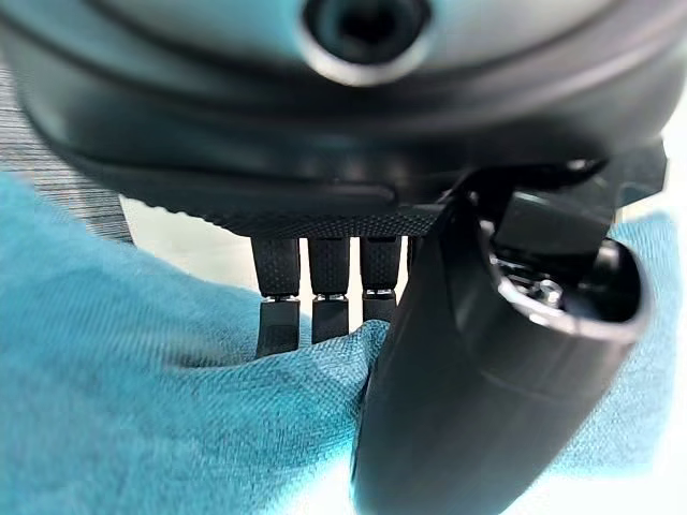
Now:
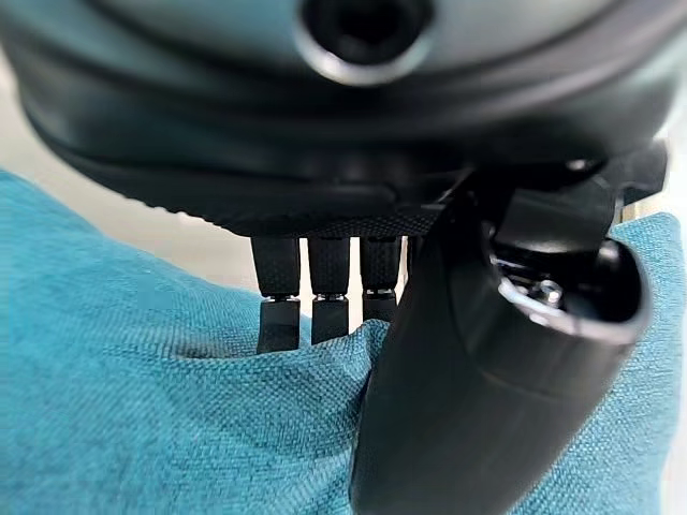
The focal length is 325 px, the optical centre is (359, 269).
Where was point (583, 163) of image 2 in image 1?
on the gripper
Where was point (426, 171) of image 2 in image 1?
on the gripper
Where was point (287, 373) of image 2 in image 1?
moved
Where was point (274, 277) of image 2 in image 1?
on the gripper
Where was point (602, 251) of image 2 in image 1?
on the gripper
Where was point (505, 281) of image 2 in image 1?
on the gripper
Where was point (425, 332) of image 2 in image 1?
on the gripper
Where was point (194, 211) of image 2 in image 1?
on the gripper
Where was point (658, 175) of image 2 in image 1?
on the gripper
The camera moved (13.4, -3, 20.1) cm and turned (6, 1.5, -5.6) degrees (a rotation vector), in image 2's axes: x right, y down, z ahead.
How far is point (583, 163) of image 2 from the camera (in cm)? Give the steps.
In image 1: it moves with the camera, so can't triangulate
Depth by eye ≈ 6.2 cm
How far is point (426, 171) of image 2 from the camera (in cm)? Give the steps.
In image 1: it moves with the camera, so can't triangulate
Depth by eye ≈ 6.3 cm
